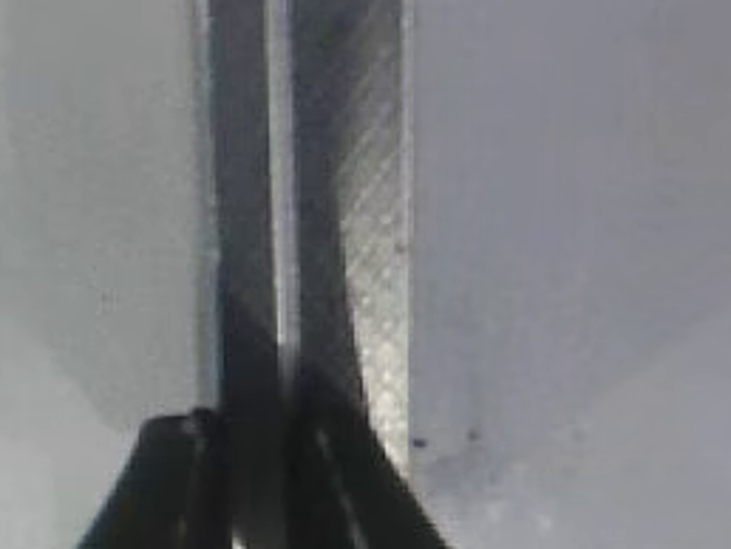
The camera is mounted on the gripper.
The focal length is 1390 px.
Looking at this photo, what's the depth of the surface at column 219, row 131?
(A) 5 inches
(B) 3 inches
A
I need the actual distance from the surface at column 335, row 527 to the surface at column 531, row 157, not the on-screen one.
(A) 3 inches
(B) 5 inches
(C) 4 inches
(D) 2 inches
D
What's the camera depth reading for the surface at column 471, row 374?
(A) 5 inches
(B) 3 inches
(C) 10 inches
A
what depth is the surface at column 429, row 440 at
(A) 8 inches
(B) 5 inches
(C) 11 inches
(D) 16 inches
B
What distance is the surface at column 335, row 527 from the camera at?
(A) 4 inches
(B) 2 inches
A
Looking at this photo, what's the depth of the surface at column 417, row 406?
(A) 10 inches
(B) 20 inches
(C) 5 inches
(D) 3 inches
C
Depth estimate for the surface at column 400, row 408, please.
(A) 3 inches
(B) 5 inches
B
